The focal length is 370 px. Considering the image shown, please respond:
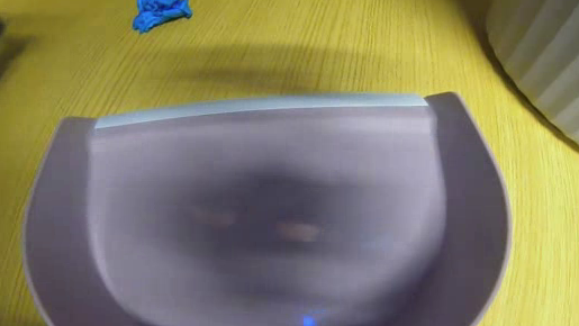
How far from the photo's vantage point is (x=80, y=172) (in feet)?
0.50

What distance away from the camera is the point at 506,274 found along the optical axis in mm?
136

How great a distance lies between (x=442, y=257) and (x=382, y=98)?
3.32 inches

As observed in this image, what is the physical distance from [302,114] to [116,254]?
0.360 ft

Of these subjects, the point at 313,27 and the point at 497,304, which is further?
the point at 313,27

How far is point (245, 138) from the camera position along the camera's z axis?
0.523 feet

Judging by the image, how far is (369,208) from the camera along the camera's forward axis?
0.487ft

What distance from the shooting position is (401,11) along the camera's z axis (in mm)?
230

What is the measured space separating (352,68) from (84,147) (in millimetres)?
152

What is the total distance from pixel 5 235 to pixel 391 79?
24.4 centimetres

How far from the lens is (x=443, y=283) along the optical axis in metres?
0.12

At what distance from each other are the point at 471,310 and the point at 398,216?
5.6 centimetres

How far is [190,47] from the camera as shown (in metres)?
0.22

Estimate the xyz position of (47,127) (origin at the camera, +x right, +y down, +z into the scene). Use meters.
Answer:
(-0.151, -0.033, 0.192)

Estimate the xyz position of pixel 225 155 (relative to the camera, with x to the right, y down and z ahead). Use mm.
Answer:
(-28, -4, 158)

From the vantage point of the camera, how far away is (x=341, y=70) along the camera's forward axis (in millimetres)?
200

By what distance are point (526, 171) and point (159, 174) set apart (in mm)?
185

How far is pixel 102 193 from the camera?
153mm

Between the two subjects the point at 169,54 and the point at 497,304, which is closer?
the point at 497,304

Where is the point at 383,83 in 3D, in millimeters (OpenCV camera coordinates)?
(53, -52, 194)

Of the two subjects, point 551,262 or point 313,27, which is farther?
point 313,27
